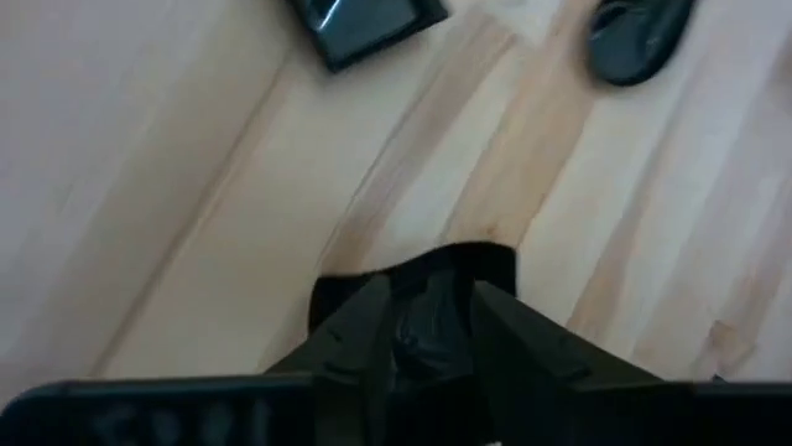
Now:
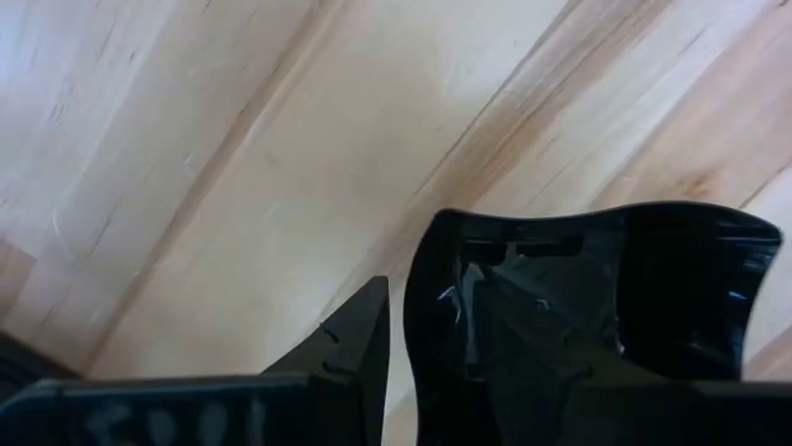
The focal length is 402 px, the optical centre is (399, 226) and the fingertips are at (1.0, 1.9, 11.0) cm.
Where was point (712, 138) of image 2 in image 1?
[489, 204]
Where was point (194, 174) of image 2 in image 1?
[146, 276]
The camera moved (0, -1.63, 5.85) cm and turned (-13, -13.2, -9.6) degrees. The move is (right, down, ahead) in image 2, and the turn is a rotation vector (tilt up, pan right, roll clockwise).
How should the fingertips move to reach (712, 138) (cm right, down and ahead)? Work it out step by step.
Same point in image 1: (489, 204)
Lens distortion: small
Corrected for the turn = (489, 204) rotated by (13, 13.2, 9.6) degrees = (610, 130)
Parallax in x = 610 - 712 = -102 px
Pixels from centre = 610 - 399 = 211 px
Depth = (focal length * move right - pixels from centre * move ahead) / parallax = (402 * 0 - 211 * 5.85) / (-102) = (0 - 1234.35) / (-102) = -1234.35 / (-102) = 12.1 cm
Right of the camera ~ 9.6 cm
Down from the camera ~ -2.7 cm
Offset = (right, down, depth) - fingertips = (9.6, -2.7, 12.1) - (1.0, 1.9, 11.0) = (8.6, -4.6, 1.1) cm
Would the fingertips close on that exact spot? no
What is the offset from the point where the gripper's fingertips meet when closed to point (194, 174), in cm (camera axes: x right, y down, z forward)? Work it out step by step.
Same point in image 1: (146, 276)
Lens distortion: small
Corrected for the turn = (146, 276) rotated by (13, 13.2, 9.6) degrees = (262, 152)
Parallax in x = 262 - 194 = 68 px
Pixels from centre = 262 - 399 = -137 px
Depth = (focal length * move right - pixels from centre * move ahead) / parallax = (402 * 0 - (-137) * 5.85) / 68 = (0 - (-801.45)) / 68 = 801.45 / 68 = 11.8 cm
Right of the camera = (x - centre x) * depth / focal length = (194 - 399) * 11.8 / 402 = -6.0 cm
Down from the camera = (y - centre y) * depth / focal length = (174 - 226) * 11.8 / 402 = -1.5 cm
Offset = (right, down, depth) - fingertips = (-6.0, -1.5, 11.8) - (1.0, 1.9, 11.0) = (-7.0, -3.4, 0.8) cm
Would the fingertips close on that exact spot? no
